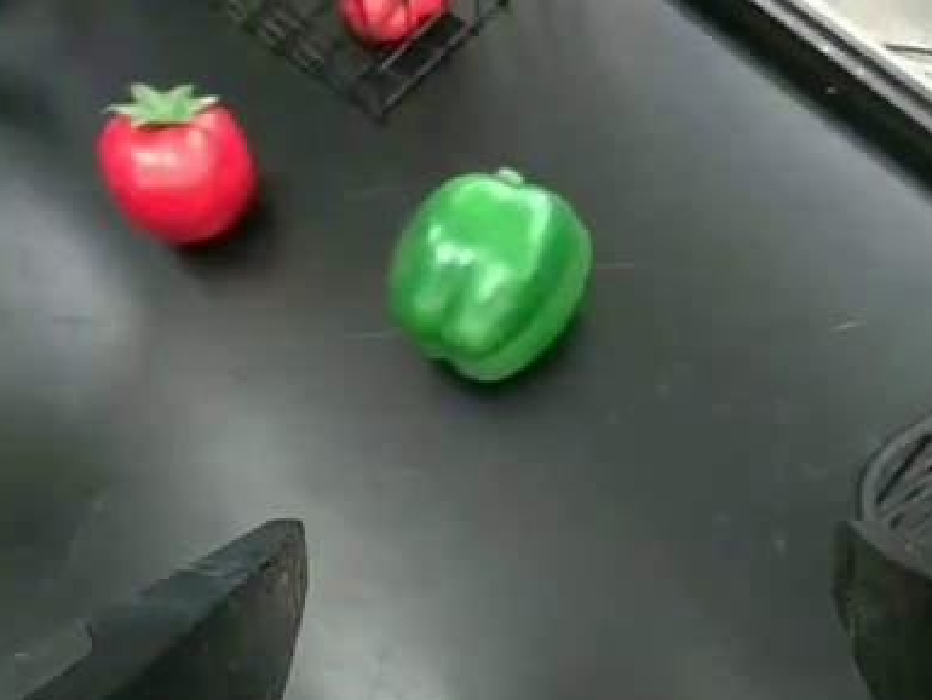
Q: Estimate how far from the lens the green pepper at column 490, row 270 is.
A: The camera is 32.0 cm from the green pepper at column 490, row 270.
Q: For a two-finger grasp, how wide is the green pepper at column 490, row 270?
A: 8.1 cm wide.
